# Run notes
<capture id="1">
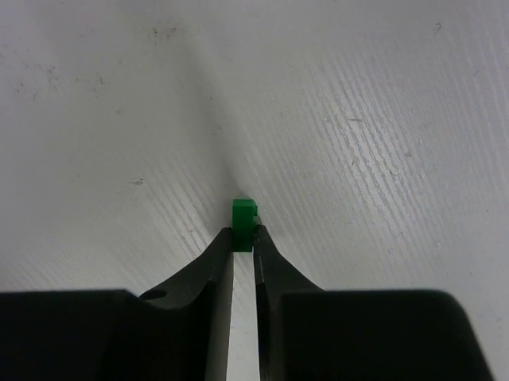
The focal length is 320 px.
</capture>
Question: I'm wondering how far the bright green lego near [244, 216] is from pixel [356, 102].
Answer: ~69 mm.

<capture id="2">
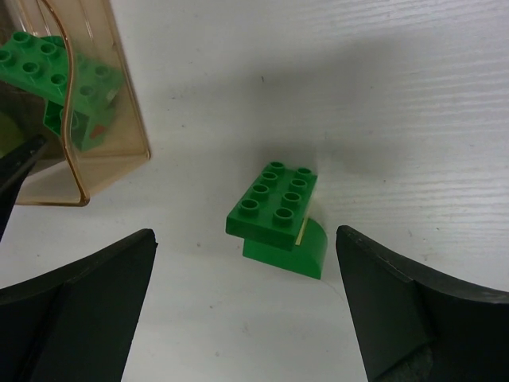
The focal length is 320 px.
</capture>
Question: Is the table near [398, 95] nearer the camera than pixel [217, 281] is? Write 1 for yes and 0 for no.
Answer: 1

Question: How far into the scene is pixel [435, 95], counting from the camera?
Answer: ~147 mm.

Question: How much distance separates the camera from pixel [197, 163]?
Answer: ~206 mm.

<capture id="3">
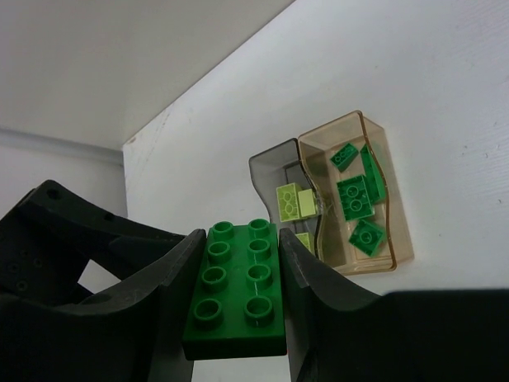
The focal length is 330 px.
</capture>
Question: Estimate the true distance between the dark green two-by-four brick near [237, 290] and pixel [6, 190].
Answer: ~826 mm.

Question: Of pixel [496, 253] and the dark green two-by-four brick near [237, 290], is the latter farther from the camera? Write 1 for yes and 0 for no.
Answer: 0

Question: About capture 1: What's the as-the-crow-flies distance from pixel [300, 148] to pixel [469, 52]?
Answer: ~77 mm.

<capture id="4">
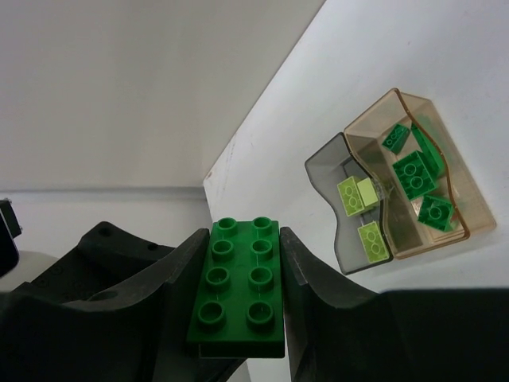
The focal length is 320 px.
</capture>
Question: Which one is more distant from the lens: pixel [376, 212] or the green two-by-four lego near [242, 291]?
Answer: Pixel [376, 212].

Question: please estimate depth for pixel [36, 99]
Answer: ~515 mm.

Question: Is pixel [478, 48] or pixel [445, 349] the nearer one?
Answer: Pixel [445, 349].

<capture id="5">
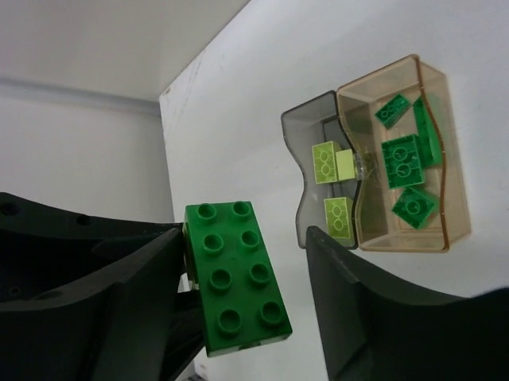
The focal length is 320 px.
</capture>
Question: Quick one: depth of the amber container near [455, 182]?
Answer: ~275 mm.

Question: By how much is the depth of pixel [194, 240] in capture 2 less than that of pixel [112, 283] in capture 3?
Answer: 587 mm.

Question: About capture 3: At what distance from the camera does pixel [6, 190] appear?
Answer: ~724 mm.

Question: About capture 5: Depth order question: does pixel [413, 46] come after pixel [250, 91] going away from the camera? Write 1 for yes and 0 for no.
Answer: 0

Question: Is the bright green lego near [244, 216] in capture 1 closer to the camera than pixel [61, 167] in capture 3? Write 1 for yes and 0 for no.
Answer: 1

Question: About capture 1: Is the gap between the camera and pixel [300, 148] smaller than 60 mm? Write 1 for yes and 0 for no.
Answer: 0

